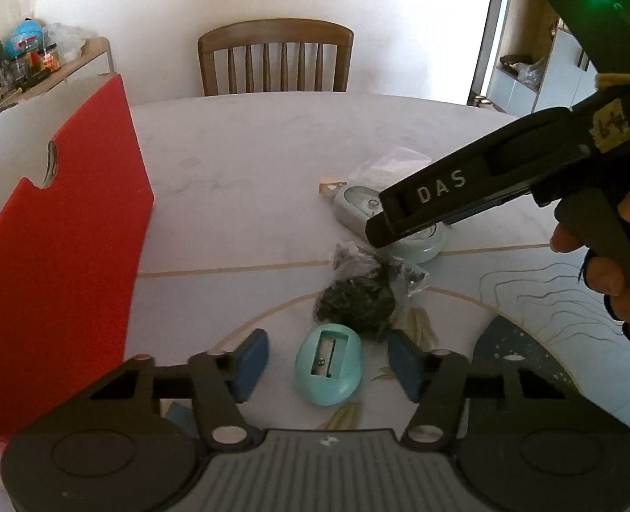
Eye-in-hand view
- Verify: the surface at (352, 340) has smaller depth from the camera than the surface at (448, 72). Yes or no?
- yes
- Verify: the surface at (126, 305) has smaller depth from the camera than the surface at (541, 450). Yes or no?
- no
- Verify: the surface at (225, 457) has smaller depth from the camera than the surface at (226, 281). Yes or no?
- yes
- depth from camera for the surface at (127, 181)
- ~18.5 cm
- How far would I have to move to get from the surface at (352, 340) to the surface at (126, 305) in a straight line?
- ~12.9 cm
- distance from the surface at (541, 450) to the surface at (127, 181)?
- ~23.1 cm
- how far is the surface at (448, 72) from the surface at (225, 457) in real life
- ~130.3 cm
